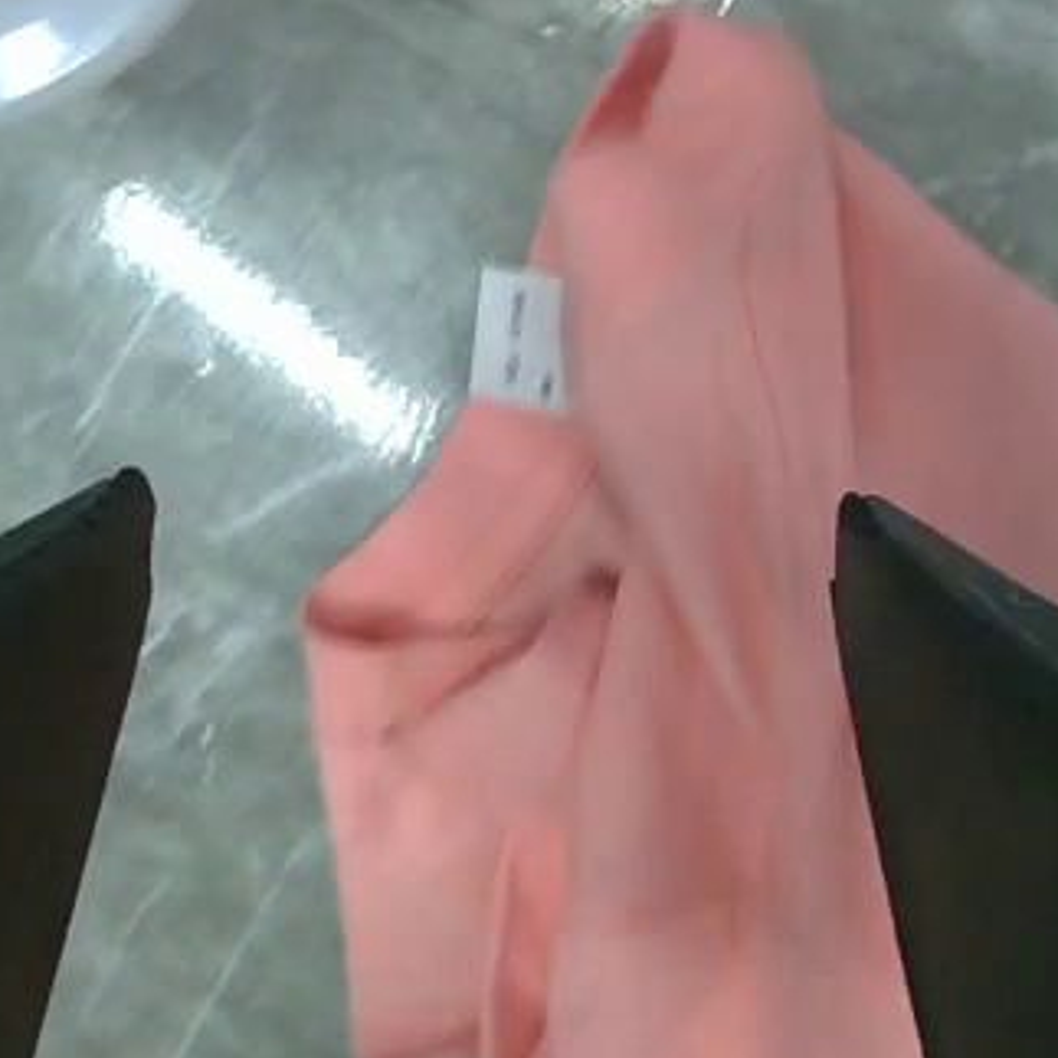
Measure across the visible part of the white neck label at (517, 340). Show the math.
True size ≈ 2.5 cm
Opposite edges: (517, 270), (517, 404)
Apparent size = 404 - 270 = 134 px
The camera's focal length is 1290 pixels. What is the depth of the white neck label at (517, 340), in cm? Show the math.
Distance from the camera = focal length * true size / apparent size = 1290 * 2.5 / 134 = 24.1 cm
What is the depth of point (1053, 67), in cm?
21.9
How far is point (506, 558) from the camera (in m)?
0.25
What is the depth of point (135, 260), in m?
0.24
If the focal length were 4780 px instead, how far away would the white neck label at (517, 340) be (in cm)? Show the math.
Distance from the camera = focal length * true size / apparent size = 4780 * 2.5 / 134 = 89.2 cm
